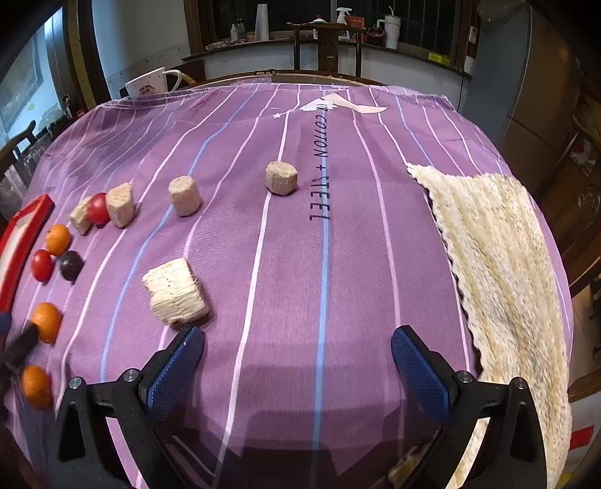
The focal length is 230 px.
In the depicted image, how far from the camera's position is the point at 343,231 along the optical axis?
0.497 ft

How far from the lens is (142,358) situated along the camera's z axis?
0.103 meters

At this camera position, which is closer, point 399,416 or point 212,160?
point 399,416

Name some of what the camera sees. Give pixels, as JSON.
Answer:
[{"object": "fruits", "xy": [45, 322]}, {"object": "knitted beige mat", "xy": [500, 271]}, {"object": "white mug", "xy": [150, 84]}]

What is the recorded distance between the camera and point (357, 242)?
14.7 centimetres

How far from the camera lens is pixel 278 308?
0.403 ft

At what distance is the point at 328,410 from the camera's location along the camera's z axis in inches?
3.62

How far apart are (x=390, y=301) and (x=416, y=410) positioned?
64mm

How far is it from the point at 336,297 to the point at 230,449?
0.100 m

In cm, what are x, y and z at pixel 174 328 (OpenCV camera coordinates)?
(-7.0, 4.0, 11.5)

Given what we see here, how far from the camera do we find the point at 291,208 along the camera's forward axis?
0.538ft

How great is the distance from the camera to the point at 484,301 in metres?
0.112

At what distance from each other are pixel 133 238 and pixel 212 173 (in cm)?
9.2

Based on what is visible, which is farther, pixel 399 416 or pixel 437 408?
pixel 399 416

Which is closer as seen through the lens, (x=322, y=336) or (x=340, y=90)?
(x=322, y=336)

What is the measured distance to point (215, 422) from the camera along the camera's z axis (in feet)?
0.285

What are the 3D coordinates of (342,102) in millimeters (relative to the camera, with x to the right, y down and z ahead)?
(67, -232, 280)
